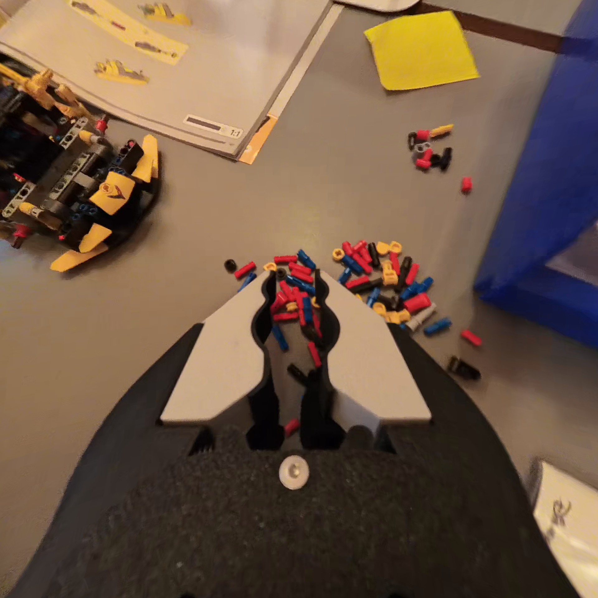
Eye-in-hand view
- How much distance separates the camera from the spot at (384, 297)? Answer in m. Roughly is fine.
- It's about 0.16 meters away.
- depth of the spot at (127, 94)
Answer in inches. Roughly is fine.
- Somewhere near 9 inches.
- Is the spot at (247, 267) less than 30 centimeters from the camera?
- yes
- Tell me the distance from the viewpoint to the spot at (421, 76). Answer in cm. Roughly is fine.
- The camera is 21 centimeters from the spot at (421, 76).
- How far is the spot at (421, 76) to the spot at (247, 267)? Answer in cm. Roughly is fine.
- Roughly 21 centimeters.
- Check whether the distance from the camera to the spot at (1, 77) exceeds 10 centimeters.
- yes
